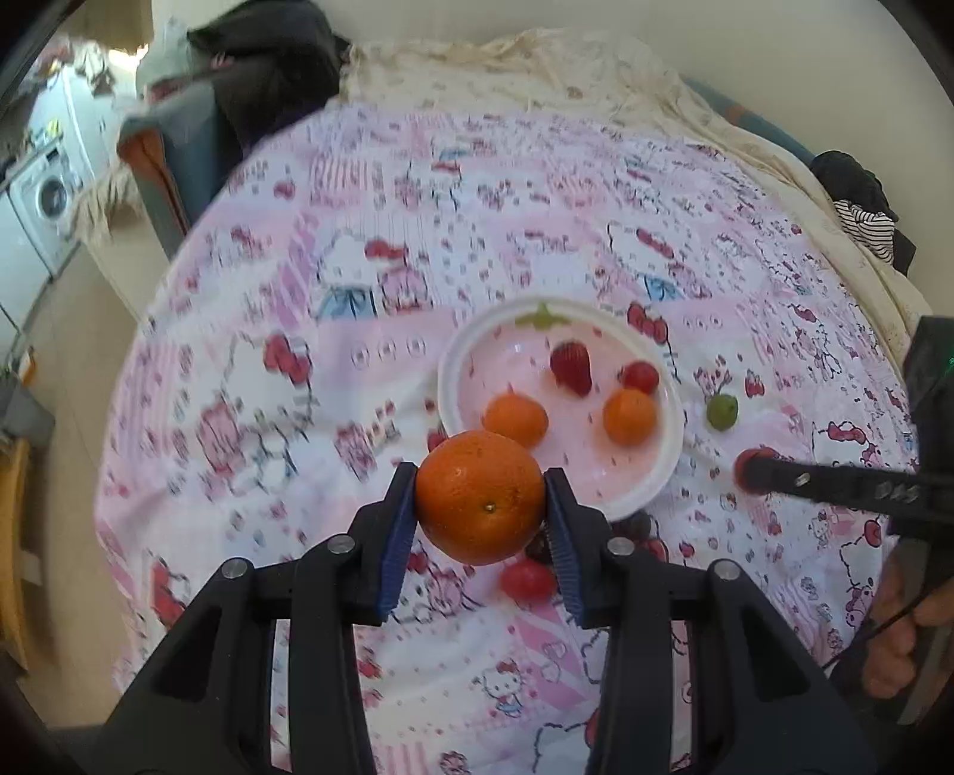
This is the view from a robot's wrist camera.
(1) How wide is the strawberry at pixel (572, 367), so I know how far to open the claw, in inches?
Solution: 1.3 inches
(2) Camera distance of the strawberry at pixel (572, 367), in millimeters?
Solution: 286 millimeters
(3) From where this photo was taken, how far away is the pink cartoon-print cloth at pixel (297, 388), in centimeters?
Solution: 24.6 centimeters
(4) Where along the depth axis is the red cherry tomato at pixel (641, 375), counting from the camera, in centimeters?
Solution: 27.9 centimeters
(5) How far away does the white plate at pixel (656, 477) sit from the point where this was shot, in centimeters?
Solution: 24.2 centimeters
